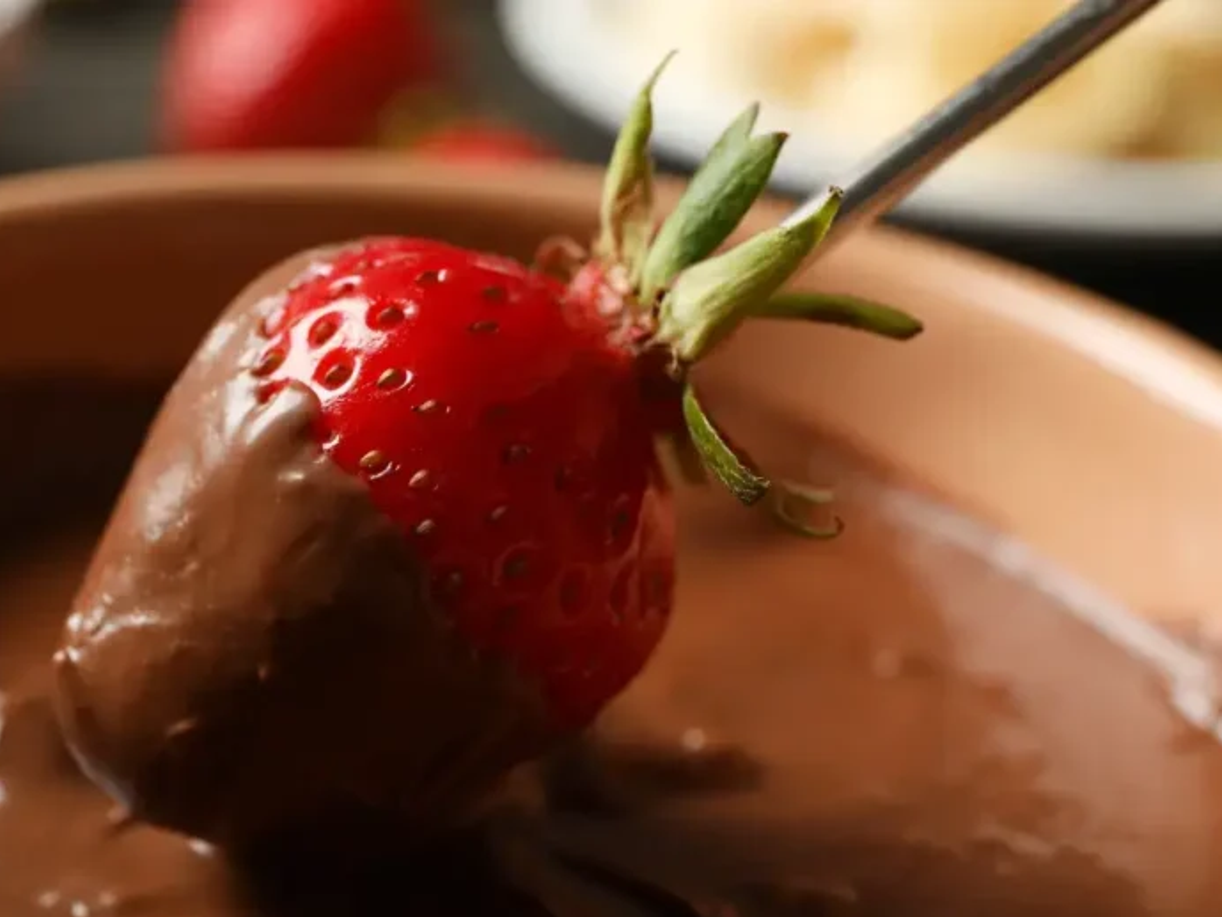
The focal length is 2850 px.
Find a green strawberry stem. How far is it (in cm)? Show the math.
Position in the image: (717, 288)
Endpoints: (660, 62), (790, 527)
Span in pixels = √((790 − 660)² + (527 − 62)²) = 483 px
Physical span ≈ 2.6 cm
Depth = focal length × physical span / span in pixels = 2850 × 2.6 / 483 = 15.3 cm
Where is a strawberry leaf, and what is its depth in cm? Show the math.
Position in the image: (630, 183)
Endpoints: (618, 265), (665, 55)
Span in pixels = √((665 − 618)² + (265 − 55)²) = 215 px
Physical span ≈ 1.2 cm
Depth = focal length × physical span / span in pixels = 2850 × 1.2 / 215 = 15.9 cm
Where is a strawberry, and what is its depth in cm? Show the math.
Position in the image: (424, 509)
Endpoints: (103, 779), (838, 197)
Span in pixels = √((838 − 103)² + (779 − 197)²) = 938 px
Physical span ≈ 5.0 cm
Depth = focal length × physical span / span in pixels = 2850 × 5.0 / 938 = 15.2 cm
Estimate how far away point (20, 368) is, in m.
0.206
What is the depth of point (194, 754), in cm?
15.4
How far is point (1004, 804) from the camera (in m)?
0.176
